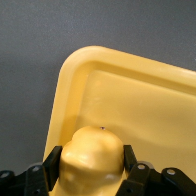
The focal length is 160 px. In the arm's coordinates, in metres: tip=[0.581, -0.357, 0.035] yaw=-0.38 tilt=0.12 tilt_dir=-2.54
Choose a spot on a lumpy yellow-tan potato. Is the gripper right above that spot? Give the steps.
Lumpy yellow-tan potato: pixel (90, 161)
Where the gripper would land: (93, 159)
Error right in the picture ≈ 0.004 m
Error up in the picture ≈ 0.021 m
Picture right, in the arm's axes = (cos(yaw), sin(yaw)) = (cos(-0.38), sin(-0.38)) = (0.929, -0.371)
Picture up, in the arm's axes = (-sin(yaw), cos(yaw)) = (0.371, 0.929)
Move = error right × picture right + error up × picture up = 0.004 × (0.929, -0.371) + 0.021 × (0.371, 0.929) = (0.012, 0.018) m
New position = tip + move = (0.581, -0.357) + (0.012, 0.018) = (0.593, -0.339) m
Distance to move = √(0.012² + 0.018²) = 0.022 m
Lined up (within 0.02 m)? 0.022 ≥ 0.02, so no
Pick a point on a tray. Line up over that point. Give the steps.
Tray: pixel (155, 118)
Where the gripper would land: (93, 159)
Error right in the picture ≈ 0.071 m
Error up in the picture ≈ 0.034 m
Picture right, in the arm's axes = (cos(yaw), sin(yaw)) = (cos(-0.38), sin(-0.38)) = (0.929, -0.371)
Picture up, in the arm's axes = (-sin(yaw), cos(yaw)) = (0.371, 0.929)
Move = error right × picture right + error up × picture up = 0.071 × (0.929, -0.371) + 0.034 × (0.371, 0.929) = (0.079, 0.005) m
New position = tip + move = (0.581, -0.357) + (0.079, 0.005) = (0.660, -0.352) m
Distance to move = √(0.079² + 0.005²) = 0.079 m
Lined up before the move (within 0.02 m)? 0.079 ≥ 0.02, so no
